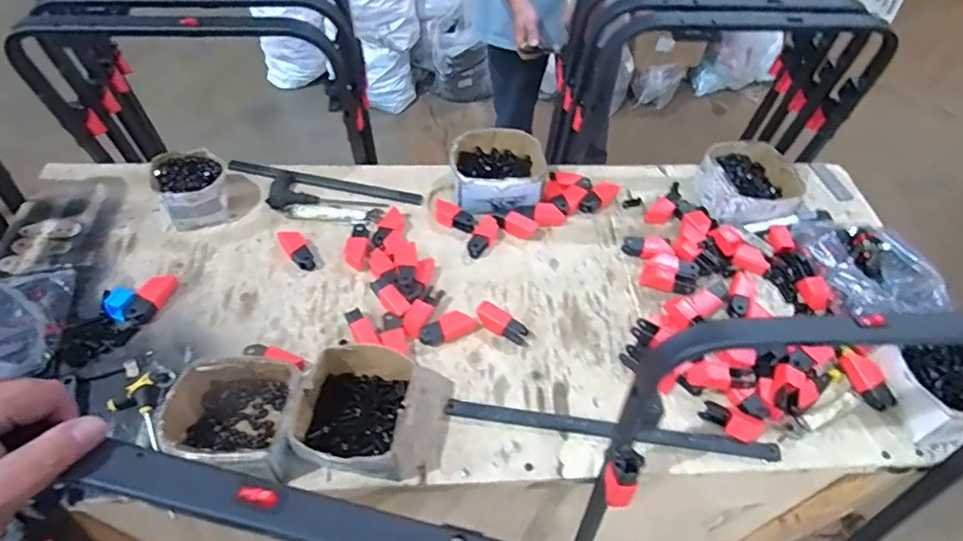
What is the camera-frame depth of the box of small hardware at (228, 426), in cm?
71.6
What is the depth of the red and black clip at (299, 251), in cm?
93.0
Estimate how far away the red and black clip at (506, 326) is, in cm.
85.4
